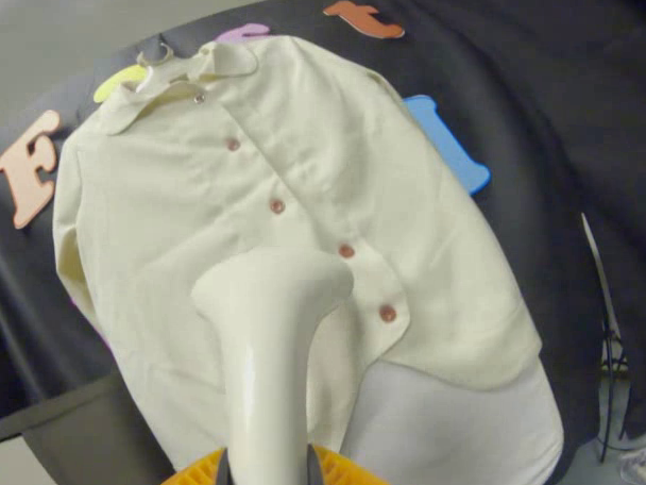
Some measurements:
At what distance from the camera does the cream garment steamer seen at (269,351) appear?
Approx. 132 millimetres.

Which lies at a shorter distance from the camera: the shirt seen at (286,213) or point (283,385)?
Point (283,385).

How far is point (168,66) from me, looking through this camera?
Approx. 422 millimetres.

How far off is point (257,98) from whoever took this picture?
Approx. 385 millimetres.

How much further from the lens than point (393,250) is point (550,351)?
Approx. 345 millimetres.

